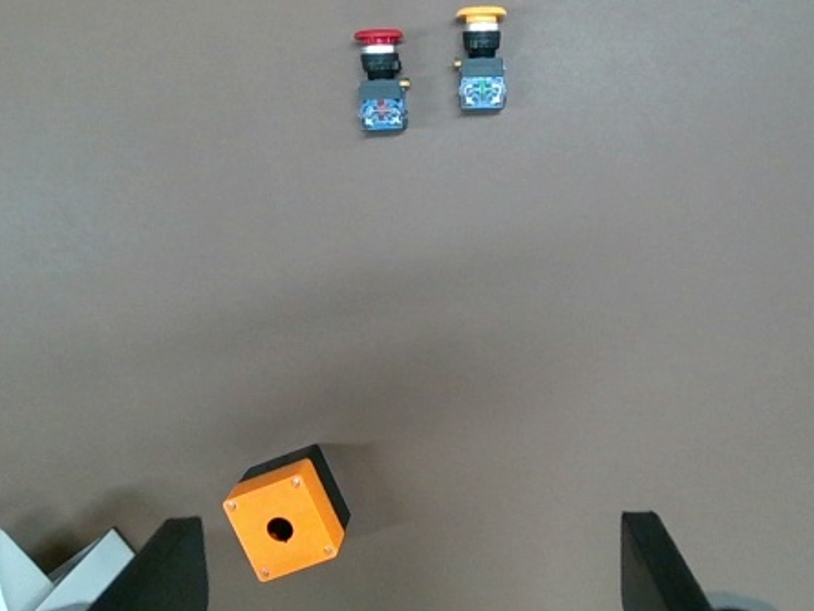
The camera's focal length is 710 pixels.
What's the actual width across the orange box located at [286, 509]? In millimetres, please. 88 mm.
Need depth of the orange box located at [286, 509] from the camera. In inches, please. 22 in.
